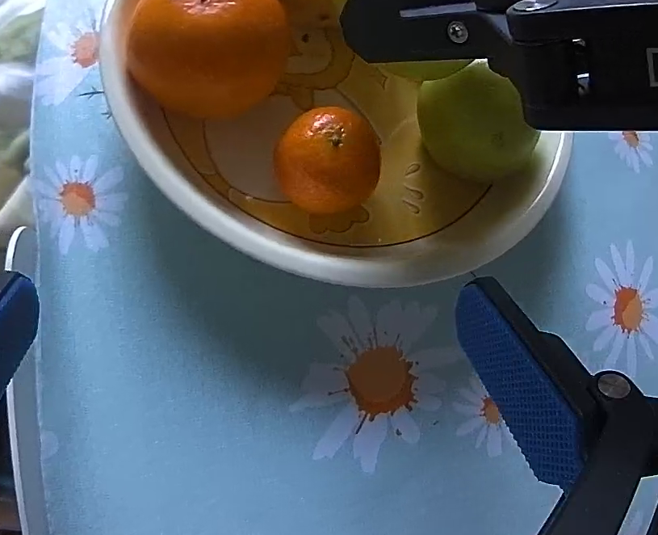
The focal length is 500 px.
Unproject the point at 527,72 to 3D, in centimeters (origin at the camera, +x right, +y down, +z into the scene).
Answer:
(3.2, -2.8, 6.8)

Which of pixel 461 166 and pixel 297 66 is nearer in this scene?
pixel 461 166

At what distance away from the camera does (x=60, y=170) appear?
16.8cm

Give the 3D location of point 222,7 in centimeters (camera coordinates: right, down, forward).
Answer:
(-3.3, -8.2, 14.1)

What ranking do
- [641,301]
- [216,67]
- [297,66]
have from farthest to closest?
[641,301]
[297,66]
[216,67]

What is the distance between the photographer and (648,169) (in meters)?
0.242

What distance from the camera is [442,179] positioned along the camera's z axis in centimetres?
19.9

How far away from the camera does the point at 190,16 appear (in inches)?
5.43

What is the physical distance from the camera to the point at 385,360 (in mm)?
183

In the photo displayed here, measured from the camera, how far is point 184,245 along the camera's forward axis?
0.175 m

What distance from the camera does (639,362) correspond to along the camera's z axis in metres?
0.209

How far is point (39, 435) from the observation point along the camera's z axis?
0.145 metres

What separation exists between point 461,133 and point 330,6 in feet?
0.230

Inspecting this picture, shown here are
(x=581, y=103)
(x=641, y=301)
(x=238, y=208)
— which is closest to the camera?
(x=581, y=103)

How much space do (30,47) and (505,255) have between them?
0.386m

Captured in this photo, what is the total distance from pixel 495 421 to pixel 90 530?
0.153m

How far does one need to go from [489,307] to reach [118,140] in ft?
0.491

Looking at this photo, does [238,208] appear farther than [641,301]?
No

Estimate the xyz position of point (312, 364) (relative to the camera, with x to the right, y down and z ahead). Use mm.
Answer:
(-5, 35, 177)

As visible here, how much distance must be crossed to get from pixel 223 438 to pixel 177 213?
0.275 feet

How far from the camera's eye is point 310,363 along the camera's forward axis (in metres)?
0.177

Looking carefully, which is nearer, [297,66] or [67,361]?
[67,361]

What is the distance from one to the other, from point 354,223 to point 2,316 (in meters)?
0.128
